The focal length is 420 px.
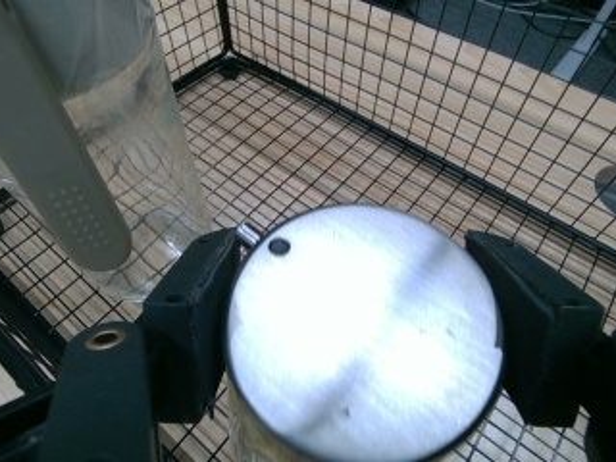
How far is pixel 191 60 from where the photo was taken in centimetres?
30.5

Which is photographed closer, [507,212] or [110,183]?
[110,183]

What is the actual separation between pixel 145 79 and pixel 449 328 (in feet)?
0.33

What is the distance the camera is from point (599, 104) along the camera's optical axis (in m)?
0.28

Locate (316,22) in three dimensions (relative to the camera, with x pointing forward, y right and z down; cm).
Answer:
(34.2, 0.7, -17.1)

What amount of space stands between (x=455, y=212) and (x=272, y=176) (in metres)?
0.10

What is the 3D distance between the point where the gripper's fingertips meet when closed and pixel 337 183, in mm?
131

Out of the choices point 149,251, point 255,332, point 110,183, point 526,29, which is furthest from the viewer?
point 526,29

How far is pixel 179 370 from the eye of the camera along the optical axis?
0.223 feet

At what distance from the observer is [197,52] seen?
1.022 feet

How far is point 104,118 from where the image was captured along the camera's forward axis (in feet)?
0.35

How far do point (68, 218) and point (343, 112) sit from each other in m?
0.20

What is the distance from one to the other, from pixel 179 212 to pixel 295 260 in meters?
0.10

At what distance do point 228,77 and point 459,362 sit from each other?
277 mm

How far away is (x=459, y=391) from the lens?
0.192 feet

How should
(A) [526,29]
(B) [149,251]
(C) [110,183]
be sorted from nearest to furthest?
(C) [110,183]
(B) [149,251]
(A) [526,29]

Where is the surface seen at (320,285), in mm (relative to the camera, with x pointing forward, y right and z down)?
(68, 2, 9)

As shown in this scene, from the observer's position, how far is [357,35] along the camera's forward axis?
1.084 feet

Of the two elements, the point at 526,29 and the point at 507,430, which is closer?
the point at 507,430

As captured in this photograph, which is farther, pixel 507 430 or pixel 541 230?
pixel 541 230

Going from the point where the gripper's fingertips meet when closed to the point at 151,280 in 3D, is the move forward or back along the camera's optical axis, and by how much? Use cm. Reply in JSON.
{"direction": "forward", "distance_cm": 5.7}

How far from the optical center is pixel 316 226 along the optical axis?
7.5 centimetres

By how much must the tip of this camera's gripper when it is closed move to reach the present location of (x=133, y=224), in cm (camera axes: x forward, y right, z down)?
(2.6, -6.8, -0.9)

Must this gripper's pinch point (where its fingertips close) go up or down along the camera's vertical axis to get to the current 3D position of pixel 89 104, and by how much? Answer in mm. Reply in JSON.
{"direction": "up", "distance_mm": 36}

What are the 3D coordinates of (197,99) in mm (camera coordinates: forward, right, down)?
(281, -74, -88)

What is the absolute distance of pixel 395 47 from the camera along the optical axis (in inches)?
12.68

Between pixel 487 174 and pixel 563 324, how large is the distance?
0.20m
